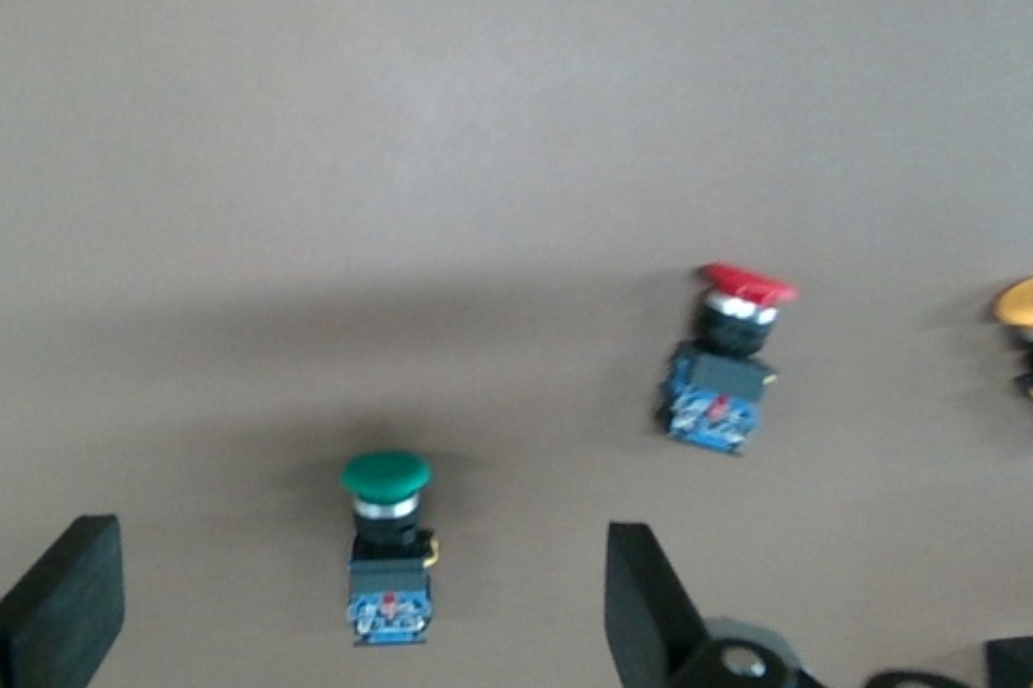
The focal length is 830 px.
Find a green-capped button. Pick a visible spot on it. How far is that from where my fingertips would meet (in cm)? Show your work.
Where the fingertips would meet: pixel (372, 543), depth ≈ 16.4 cm
Green-capped button: pixel (390, 475), depth ≈ 36.3 cm
Forward = object depth - fingertip depth = 36.3 - 16.4 = 19.9 cm
Right of the fingertips ≈ -0.5 cm
Down from the fingertips ≈ 4.2 cm
Straight-line distance = √(forward² + right² + down²) = √(19.9² + (-0.5)² + 4.2²) = 20.3 cm
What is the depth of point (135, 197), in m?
0.374
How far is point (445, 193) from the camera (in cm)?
37.4
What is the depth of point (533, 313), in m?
0.378
